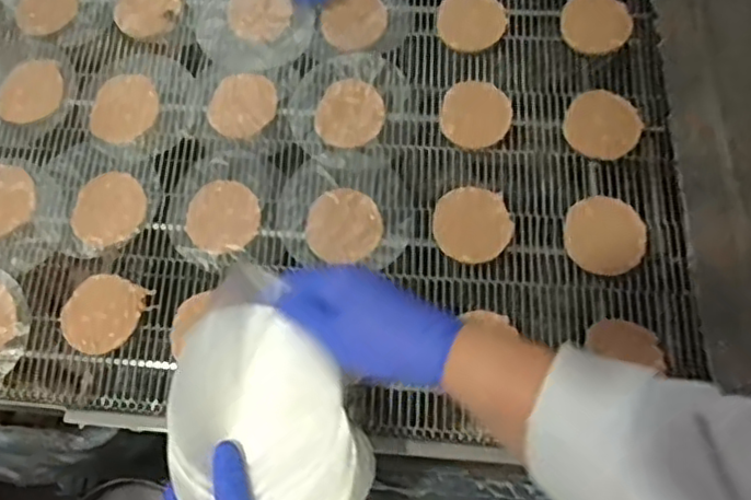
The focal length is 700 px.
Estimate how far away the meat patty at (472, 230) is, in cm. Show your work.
Opposite edges: (431, 225), (514, 225)
True size ≈ 7.4 cm
Size in pixels = 514 - 431 = 83 px
Distance from the camera = focal length * true size / size in pixels = 700 * 7.4 / 83 = 62.4 cm
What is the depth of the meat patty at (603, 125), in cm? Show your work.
Opposite edges: (562, 126), (643, 126)
True size ≈ 7.5 cm
Size in pixels = 643 - 562 = 81 px
Distance from the camera = focal length * true size / size in pixels = 700 * 7.5 / 81 = 64.8 cm
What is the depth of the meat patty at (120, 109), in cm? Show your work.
Opposite edges: (123, 74), (123, 145)
True size ≈ 7.1 cm
Size in pixels = 145 - 74 = 71 px
Distance from the camera = focal length * true size / size in pixels = 700 * 7.1 / 71 = 70.0 cm
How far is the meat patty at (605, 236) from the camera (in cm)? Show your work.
Opposite edges: (563, 237), (647, 237)
True size ≈ 7.3 cm
Size in pixels = 647 - 563 = 84 px
Distance from the camera = focal length * true size / size in pixels = 700 * 7.3 / 84 = 60.8 cm
